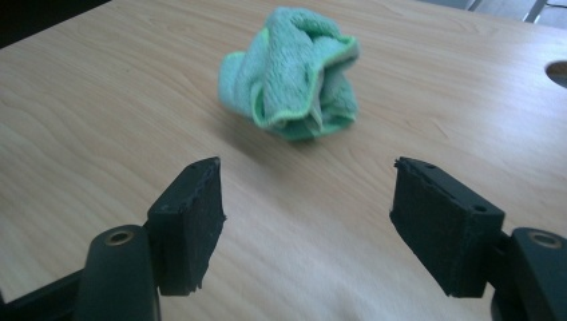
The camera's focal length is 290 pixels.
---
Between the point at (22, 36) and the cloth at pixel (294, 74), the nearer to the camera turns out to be the cloth at pixel (294, 74).
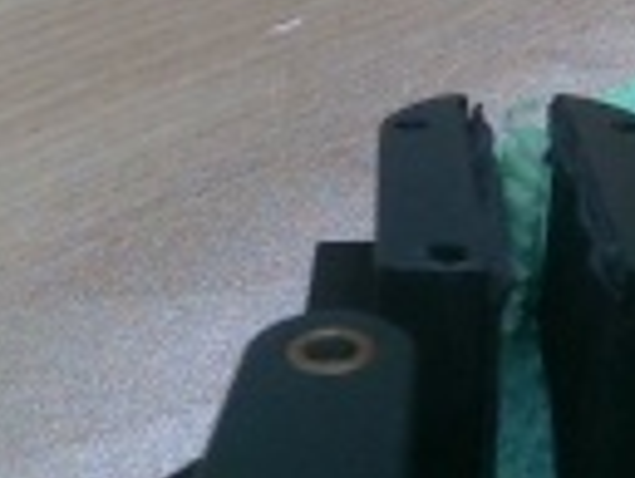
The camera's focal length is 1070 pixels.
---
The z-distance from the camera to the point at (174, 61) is 4.8 inches.
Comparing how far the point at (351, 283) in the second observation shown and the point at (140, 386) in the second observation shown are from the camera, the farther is the point at (140, 386) in the second observation shown.
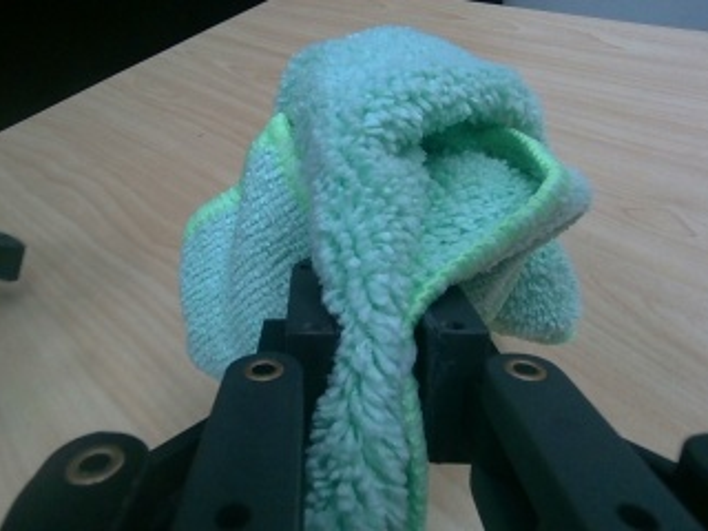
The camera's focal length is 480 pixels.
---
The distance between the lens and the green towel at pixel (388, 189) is 3.3 inches.
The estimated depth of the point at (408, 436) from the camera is 3.0 inches.
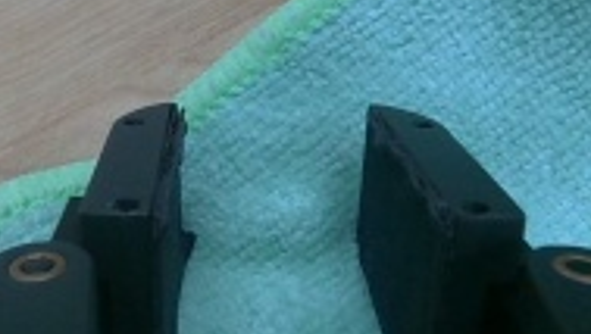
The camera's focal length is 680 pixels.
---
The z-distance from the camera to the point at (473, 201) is 3.1 inches.
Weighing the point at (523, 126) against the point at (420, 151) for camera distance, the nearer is the point at (420, 151).
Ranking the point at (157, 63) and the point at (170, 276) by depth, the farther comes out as the point at (157, 63).
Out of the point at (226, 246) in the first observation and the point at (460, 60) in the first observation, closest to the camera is the point at (226, 246) in the first observation.
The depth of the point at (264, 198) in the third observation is 4.1 inches.
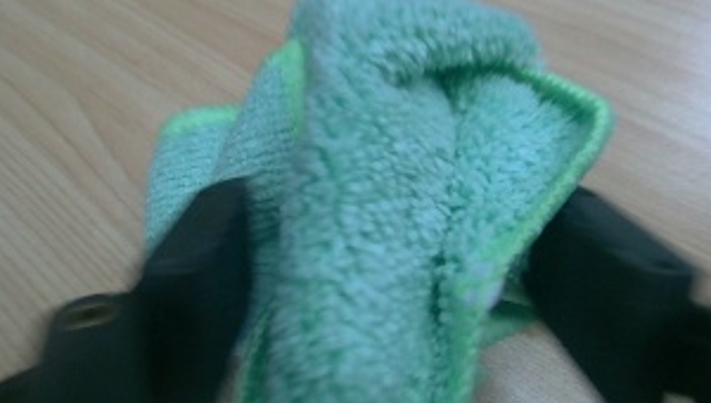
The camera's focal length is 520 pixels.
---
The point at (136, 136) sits 7.0 inches from the camera.
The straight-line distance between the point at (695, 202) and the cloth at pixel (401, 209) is 5.0 inches.
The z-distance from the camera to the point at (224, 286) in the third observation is 4.8 inches.
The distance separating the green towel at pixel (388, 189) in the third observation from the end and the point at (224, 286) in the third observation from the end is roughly 2.3 inches.
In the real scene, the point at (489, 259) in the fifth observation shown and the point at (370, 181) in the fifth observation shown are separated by 0.8 inches, point to point.
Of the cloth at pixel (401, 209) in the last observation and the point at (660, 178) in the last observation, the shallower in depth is the cloth at pixel (401, 209) in the last observation.
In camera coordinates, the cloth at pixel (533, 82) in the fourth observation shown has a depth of 4.7 inches.
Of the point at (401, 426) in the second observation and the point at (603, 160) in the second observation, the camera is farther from the point at (603, 160) in the second observation.
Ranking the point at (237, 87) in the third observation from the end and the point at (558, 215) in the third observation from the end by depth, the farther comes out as the point at (237, 87) in the third observation from the end.
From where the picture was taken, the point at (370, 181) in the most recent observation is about 3.1 inches away.
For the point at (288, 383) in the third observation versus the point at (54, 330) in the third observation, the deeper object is the point at (54, 330) in the third observation.
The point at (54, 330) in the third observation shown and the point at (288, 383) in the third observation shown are 8.6 inches apart.
